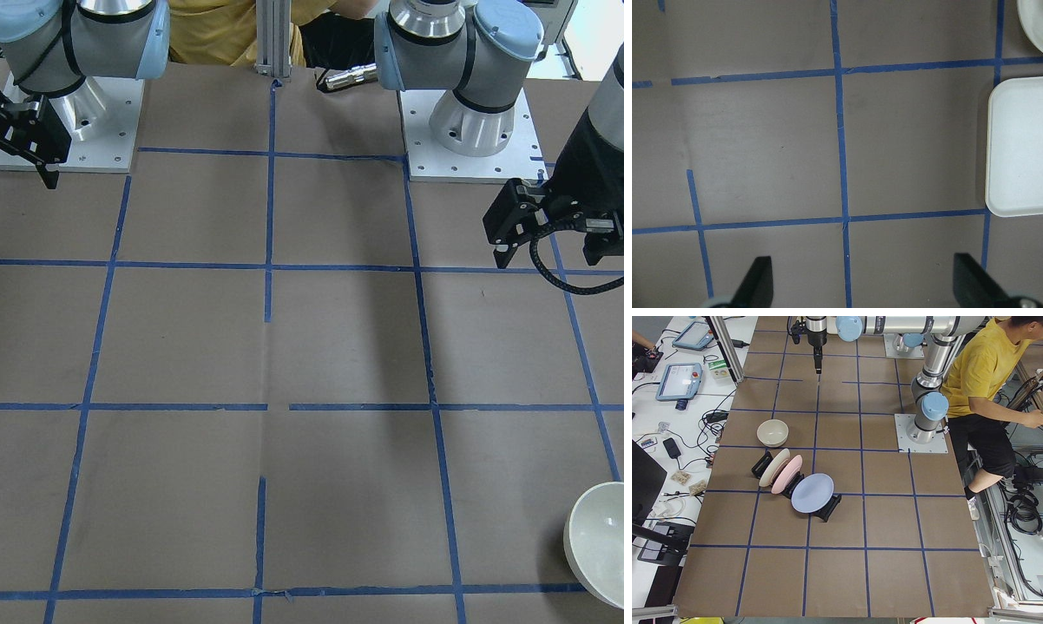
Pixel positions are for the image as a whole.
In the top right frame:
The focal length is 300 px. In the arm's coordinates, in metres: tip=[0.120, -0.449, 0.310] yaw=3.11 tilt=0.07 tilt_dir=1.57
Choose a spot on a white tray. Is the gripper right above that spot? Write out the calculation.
White tray: pixel (1017, 147)
Going straight down, the gripper lands at: (846, 155)
Error right in the picture ≈ 0.273 m
Error up in the picture ≈ 0.006 m
Picture right, in the arm's axes = (cos(yaw), sin(yaw)) = (cos(3.11), sin(3.11)) = (-1.000, 0.032)
Picture up, in the arm's axes = (-sin(yaw), cos(yaw)) = (-0.032, -1.000)
Move = error right * picture right + error up * picture up = 0.273 * (-1.000, 0.032) + 0.006 * (-0.032, -1.000) = (-0.273, 0.003) m
Goal = tip + move = (0.120, -0.449) + (-0.273, 0.003) = (-0.153, -0.446) m
Length of the move = sqrt((-0.273)^2 + 0.003^2) = 0.273 m
Lined up (within 0.02 m)? 0.273 >= 0.02, so no
